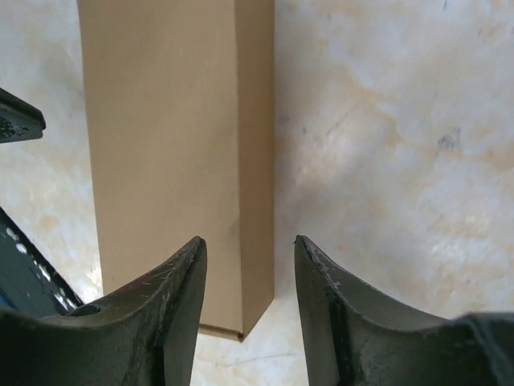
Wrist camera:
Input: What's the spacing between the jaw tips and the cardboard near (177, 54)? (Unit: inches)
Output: 3.7
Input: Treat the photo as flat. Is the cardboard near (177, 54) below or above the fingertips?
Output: above
